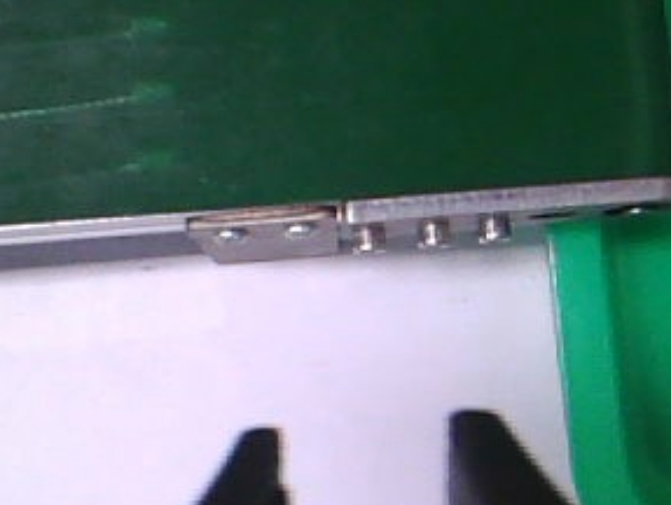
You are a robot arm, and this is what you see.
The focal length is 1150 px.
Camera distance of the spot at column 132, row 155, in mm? approx. 249 mm
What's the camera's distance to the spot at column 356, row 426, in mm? approx. 312 mm
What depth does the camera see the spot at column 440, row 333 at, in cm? approx. 31.6 cm
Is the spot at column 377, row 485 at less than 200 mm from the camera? no
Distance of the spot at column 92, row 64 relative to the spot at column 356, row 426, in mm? approx. 122 mm
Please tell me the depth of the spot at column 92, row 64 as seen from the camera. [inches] approx. 9.9 in
